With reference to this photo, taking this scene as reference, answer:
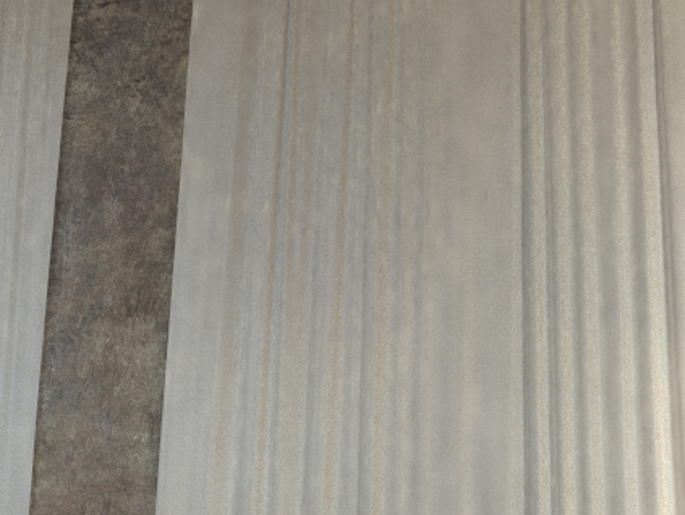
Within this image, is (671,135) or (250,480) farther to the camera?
(671,135)

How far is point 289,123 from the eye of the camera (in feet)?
35.2

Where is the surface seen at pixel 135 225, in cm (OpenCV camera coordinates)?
(-155, -23, 1078)

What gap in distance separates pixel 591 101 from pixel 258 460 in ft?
11.9

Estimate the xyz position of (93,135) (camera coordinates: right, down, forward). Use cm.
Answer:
(-191, -93, 1112)

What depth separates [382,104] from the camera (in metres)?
10.7

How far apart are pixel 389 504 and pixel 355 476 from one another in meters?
0.31

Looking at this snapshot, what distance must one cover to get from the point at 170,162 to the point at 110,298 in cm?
116

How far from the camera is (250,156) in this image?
10.8 meters

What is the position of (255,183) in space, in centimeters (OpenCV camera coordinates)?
(-64, -54, 1068)

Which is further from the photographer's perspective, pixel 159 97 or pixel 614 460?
pixel 159 97

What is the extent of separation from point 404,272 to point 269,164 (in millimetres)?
1322

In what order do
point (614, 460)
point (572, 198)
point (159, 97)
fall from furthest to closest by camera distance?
1. point (159, 97)
2. point (572, 198)
3. point (614, 460)

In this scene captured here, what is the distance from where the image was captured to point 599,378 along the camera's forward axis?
32.1 ft

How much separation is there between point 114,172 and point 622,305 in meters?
3.97

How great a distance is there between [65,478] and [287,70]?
11.4 ft

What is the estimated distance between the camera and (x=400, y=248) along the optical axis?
33.8ft

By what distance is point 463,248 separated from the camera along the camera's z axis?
402 inches

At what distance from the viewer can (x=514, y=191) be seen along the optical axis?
34.0 ft

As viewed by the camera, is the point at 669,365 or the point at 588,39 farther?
the point at 588,39

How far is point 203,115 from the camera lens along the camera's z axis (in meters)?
10.9

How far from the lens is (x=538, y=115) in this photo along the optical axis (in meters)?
10.5

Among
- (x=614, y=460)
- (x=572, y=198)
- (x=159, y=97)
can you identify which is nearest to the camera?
(x=614, y=460)
